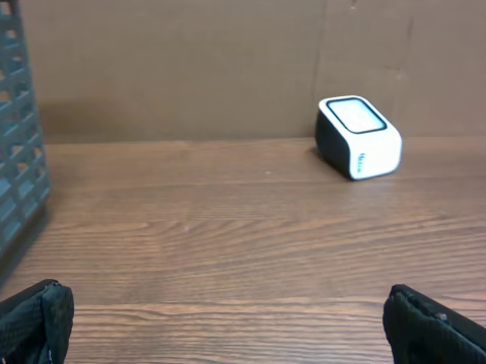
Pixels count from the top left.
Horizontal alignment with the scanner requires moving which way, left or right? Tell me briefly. To line up with the scanner, the gripper must shift right.
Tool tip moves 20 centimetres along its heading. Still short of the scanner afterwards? Yes.
